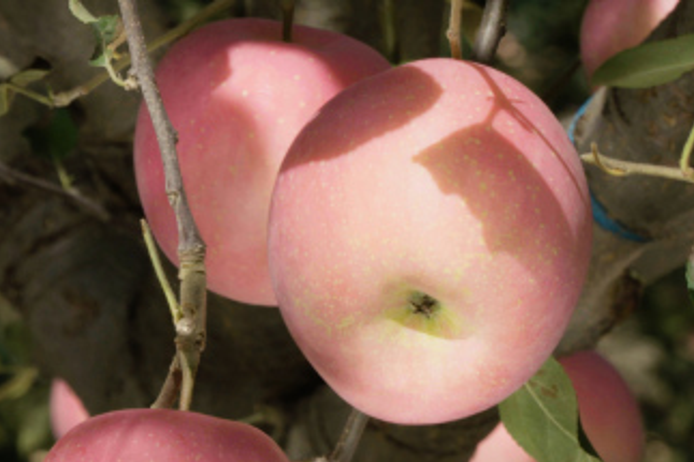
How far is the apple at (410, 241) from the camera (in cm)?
112.6
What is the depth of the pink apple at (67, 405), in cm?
157.4
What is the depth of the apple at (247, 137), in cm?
118.6
